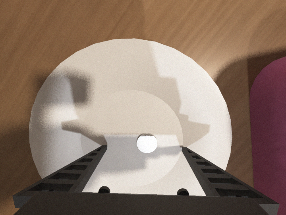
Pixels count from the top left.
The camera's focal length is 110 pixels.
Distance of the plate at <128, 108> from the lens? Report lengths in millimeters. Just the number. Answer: 106
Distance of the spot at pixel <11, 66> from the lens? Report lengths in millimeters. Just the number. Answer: 105
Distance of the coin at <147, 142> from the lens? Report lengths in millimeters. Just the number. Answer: 110
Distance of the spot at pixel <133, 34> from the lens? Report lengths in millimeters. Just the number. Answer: 100
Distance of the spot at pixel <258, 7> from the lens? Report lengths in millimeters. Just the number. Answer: 96
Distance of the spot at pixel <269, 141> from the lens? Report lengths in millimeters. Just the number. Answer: 98
